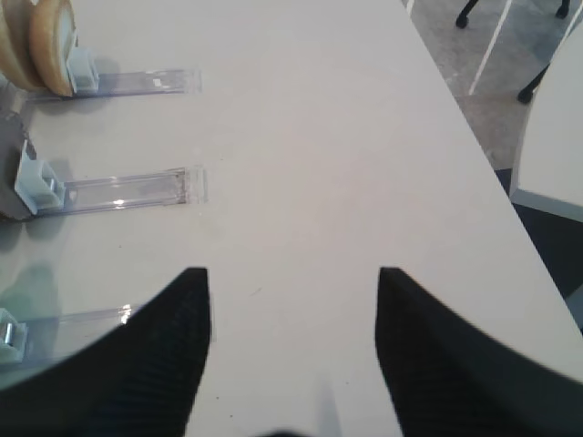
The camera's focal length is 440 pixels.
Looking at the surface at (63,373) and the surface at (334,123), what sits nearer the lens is the surface at (63,373).
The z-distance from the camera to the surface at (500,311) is 31.0 cm.
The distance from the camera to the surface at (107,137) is 37.2 cm.
